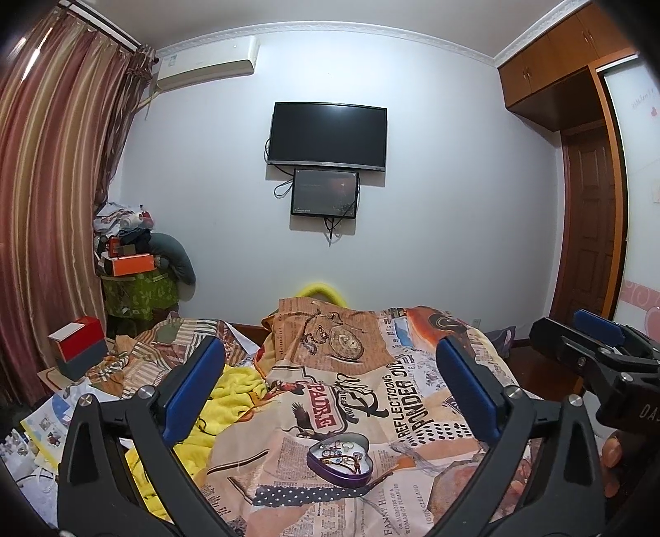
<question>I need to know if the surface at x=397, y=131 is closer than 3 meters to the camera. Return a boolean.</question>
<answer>true</answer>
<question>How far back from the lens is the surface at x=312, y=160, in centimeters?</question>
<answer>about 145 centimeters</answer>
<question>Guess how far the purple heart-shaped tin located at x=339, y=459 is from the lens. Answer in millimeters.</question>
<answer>about 300 millimeters</answer>
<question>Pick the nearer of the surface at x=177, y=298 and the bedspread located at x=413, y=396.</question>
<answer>the bedspread located at x=413, y=396</answer>
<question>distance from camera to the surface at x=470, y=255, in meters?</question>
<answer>about 1.63 meters</answer>
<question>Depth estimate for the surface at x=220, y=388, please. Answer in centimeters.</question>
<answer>about 56 centimeters</answer>
